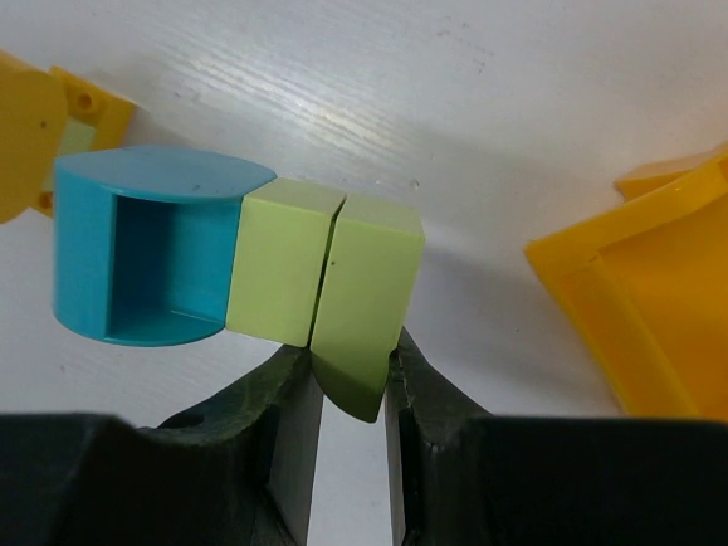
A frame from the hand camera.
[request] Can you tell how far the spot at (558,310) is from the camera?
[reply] 22.0 cm
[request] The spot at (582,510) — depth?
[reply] 3.0 cm
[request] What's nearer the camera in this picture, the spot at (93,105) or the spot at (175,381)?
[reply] The spot at (93,105)
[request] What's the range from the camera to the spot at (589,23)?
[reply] 20.2 cm
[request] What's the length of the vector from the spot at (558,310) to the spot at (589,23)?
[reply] 12.2 cm
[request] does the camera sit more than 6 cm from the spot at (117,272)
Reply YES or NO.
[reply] YES
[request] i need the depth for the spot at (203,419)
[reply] 7.7 cm
